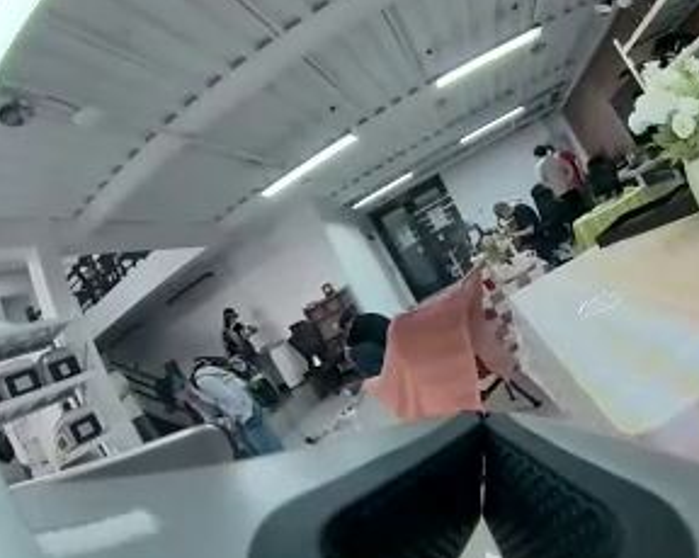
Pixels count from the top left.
Please tell me the depth of pixel [423, 255] as seen from the camera.
Roughly 17.3 feet
In this picture, how far from the camera is pixel [438, 110]?
Roughly 15.3 feet
I want to know how far pixel [423, 180] is from the camera.
Roughly 17.3 feet
Measure how far pixel [423, 255] and pixel [423, 180] are from each other.
Roughly 3.7 feet
